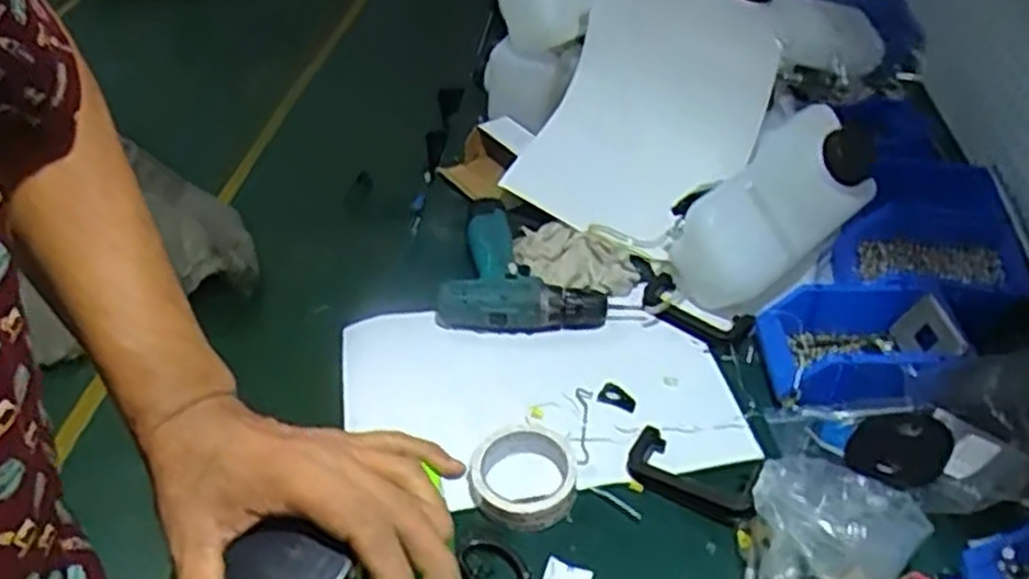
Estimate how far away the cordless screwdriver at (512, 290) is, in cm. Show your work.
Opposite edges: (435, 300), (608, 300)
True size parallel to the image plane ≈ 20.2 cm
Apparent size = 608 - 435 = 173 px
Focal length ≈ 820 px
Distance from the camera = focal length × true size / apparent size = 820 × 20.2 / 173 = 95.7 cm
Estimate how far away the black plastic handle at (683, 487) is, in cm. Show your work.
Opposite edges: (629, 452), (753, 501)
True size parallel to the image plane ≈ 12.4 cm
Apparent size = √((753 - 629)² + (501 - 452)²) = 133 px
Distance from the camera = focal length × true size / apparent size = 820 × 12.4 / 133 = 76.5 cm
